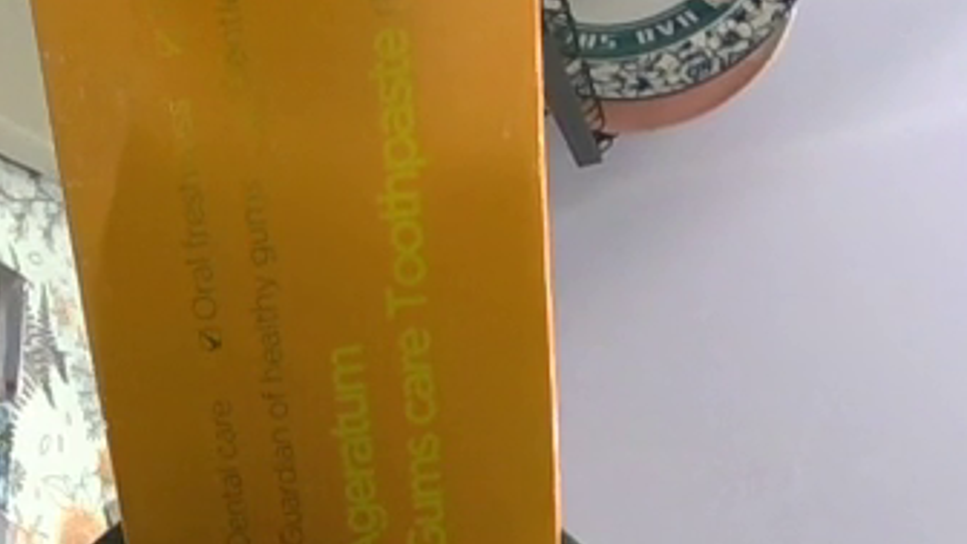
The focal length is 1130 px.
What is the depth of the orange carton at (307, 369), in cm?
10.0
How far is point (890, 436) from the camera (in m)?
0.787
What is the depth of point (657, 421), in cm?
84.4
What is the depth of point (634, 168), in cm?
87.2
